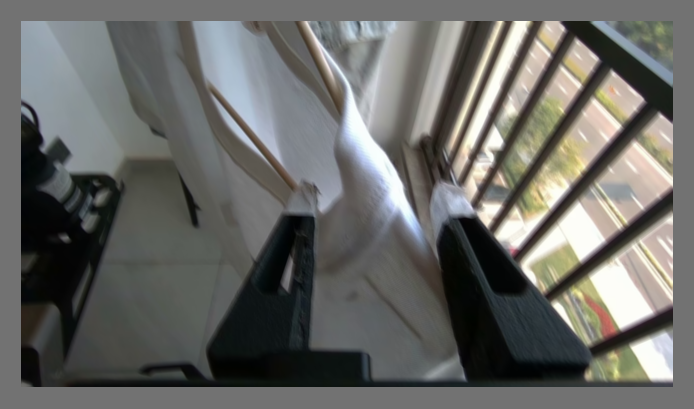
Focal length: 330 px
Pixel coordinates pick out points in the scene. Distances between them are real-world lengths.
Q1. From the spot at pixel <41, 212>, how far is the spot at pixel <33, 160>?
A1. Around 2.4in.

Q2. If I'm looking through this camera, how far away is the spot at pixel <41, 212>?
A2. Somewhere near 15.3in.

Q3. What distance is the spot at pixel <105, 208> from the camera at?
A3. Maybe 17.6in.

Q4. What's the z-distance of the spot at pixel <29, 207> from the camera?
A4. 15.0in from the camera.

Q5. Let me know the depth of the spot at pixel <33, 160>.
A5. Around 15.1in.

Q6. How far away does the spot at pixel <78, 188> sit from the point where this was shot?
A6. Somewhere near 17.0in.

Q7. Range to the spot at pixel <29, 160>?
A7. Approximately 15.0in.

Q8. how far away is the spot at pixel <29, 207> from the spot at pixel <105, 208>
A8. Roughly 3.0in.

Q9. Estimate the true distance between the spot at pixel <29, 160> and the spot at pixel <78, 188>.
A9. 2.4in or so.

